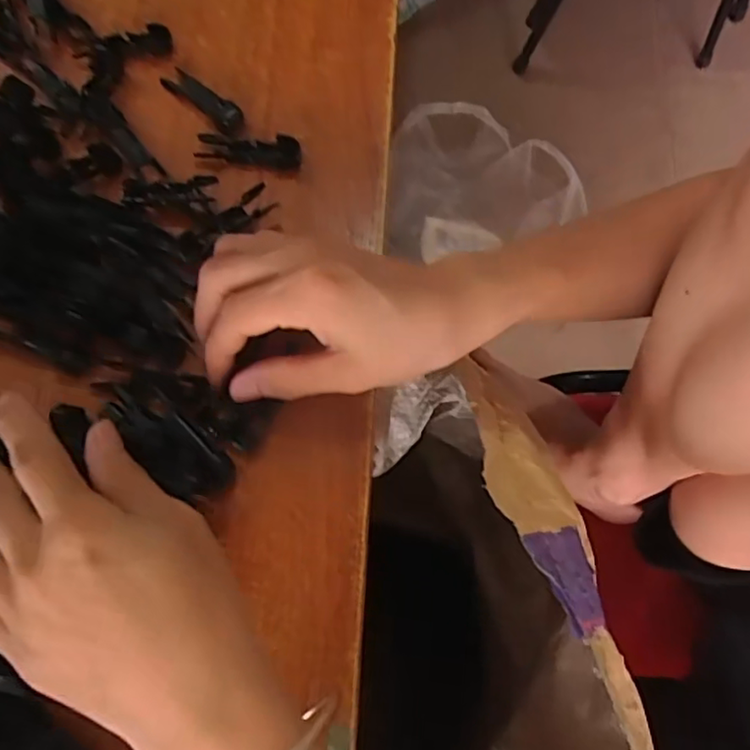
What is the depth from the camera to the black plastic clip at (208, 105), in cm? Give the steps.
Edges: (162, 78), (235, 136)
Actual size across the view ≈ 5.3 cm
Apparent size = √((235 − 162)² + (136 − 78)²) = 93 px
Focal length ≈ 610 px
Depth = focal length × actual size / apparent size = 610 × 5.3 / 93 = 34.8 cm
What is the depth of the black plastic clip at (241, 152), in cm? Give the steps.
Edges: (194, 153), (302, 154)
Actual size across the view ≈ 5.8 cm
Apparent size = √((302 − 194)² + (154 − 153)²) = 108 px
Depth = focal length × actual size / apparent size = 610 × 5.8 / 108 = 32.8 cm
